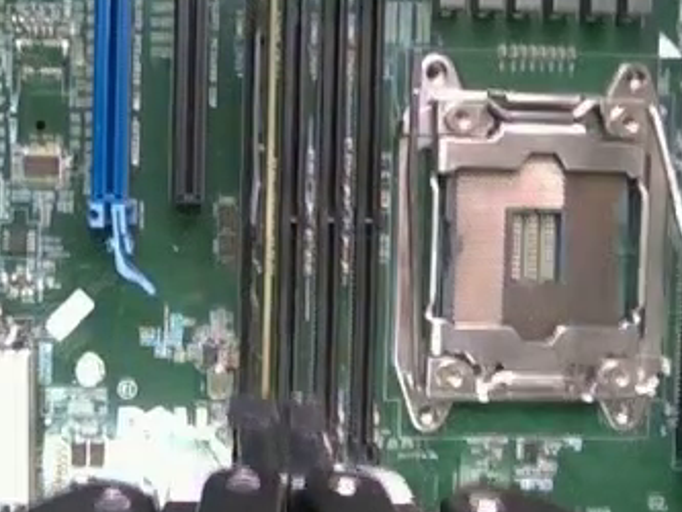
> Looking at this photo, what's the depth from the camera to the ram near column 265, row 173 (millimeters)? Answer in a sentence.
The ram near column 265, row 173 appears at a camera distance of 217 mm.
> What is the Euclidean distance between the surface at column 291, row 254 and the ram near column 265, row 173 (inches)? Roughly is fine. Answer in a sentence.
Taking depth into account, the surface at column 291, row 254 and the ram near column 265, row 173 are 1 in apart.
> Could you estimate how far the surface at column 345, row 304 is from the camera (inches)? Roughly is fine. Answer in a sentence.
The z-distance from the camera to the surface at column 345, row 304 is 9 in.
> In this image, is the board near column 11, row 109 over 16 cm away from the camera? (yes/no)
yes
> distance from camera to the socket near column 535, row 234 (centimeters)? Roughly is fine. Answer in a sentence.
Measured from the camera, the socket near column 535, row 234 is 23 cm away.
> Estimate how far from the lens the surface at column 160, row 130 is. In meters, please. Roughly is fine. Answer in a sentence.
The z-distance from the camera to the surface at column 160, row 130 is 0.21 m.
